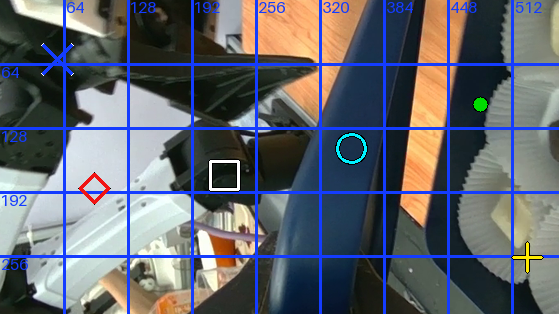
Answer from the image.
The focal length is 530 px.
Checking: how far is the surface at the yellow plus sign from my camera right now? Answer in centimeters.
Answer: about 29.4 centimeters
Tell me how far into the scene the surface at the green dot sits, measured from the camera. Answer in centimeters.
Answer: about 28.9 centimeters
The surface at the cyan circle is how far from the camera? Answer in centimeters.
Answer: about 10.0 centimeters
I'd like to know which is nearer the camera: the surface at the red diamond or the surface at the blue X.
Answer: the surface at the blue X
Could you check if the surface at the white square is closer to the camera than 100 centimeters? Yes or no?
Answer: yes
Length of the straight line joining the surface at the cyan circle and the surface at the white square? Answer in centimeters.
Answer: about 42.7 centimeters
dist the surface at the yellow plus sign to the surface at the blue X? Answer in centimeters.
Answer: about 34.3 centimeters
